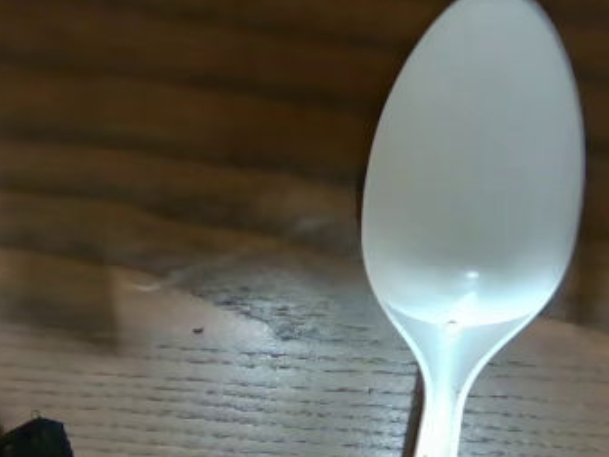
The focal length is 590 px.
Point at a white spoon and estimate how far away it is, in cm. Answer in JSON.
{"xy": [472, 195], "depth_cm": 10.2}
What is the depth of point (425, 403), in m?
0.118
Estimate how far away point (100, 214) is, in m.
0.104
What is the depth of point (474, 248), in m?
0.105
